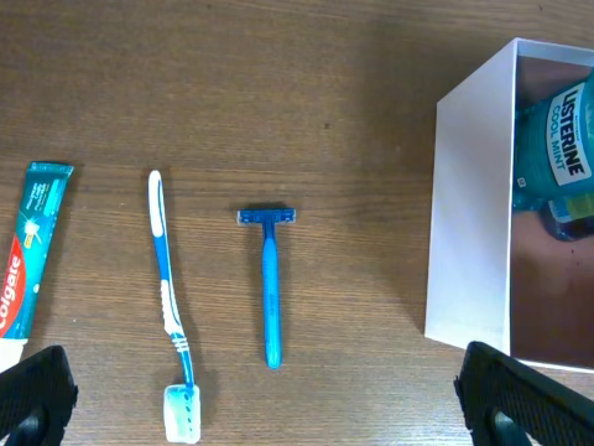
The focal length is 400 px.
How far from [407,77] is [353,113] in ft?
0.192

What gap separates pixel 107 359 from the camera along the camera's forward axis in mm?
271

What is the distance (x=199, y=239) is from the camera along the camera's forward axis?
0.965 ft

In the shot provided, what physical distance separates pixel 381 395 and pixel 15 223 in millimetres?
294

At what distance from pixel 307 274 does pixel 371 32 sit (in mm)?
210

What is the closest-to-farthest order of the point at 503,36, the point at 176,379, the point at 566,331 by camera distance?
the point at 176,379 < the point at 566,331 < the point at 503,36

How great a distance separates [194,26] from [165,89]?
0.196 feet

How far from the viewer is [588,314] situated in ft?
1.092

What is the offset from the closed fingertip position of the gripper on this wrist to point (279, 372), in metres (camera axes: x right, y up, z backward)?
(-0.006, -0.074, -0.194)

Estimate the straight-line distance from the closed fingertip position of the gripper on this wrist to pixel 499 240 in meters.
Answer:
0.194

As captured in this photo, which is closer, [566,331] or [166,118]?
[166,118]

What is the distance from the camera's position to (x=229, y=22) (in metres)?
0.324

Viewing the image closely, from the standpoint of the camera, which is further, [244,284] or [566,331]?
[566,331]

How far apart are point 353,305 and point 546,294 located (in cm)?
15.7

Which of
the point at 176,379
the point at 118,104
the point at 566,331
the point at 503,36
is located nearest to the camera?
the point at 176,379

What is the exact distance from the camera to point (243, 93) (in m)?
0.317

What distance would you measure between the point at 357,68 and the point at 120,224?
22.5 cm

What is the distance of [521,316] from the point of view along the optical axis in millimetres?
324

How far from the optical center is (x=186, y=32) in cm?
31.7

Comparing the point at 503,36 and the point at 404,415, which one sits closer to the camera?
the point at 404,415

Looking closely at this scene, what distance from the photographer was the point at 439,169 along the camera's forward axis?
32.2 cm

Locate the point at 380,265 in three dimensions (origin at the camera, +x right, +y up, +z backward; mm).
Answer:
(63, -33, -313)

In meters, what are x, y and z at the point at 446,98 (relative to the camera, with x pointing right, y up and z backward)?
(0.117, 0.098, -0.325)

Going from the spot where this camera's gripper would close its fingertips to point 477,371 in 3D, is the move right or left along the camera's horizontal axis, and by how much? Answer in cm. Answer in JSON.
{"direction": "right", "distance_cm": 4.7}

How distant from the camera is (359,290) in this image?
0.308 meters

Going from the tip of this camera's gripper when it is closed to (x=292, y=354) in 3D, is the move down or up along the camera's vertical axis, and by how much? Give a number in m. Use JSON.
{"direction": "down", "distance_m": 0.062}

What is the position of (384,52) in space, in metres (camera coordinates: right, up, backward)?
(0.072, 0.143, -0.342)
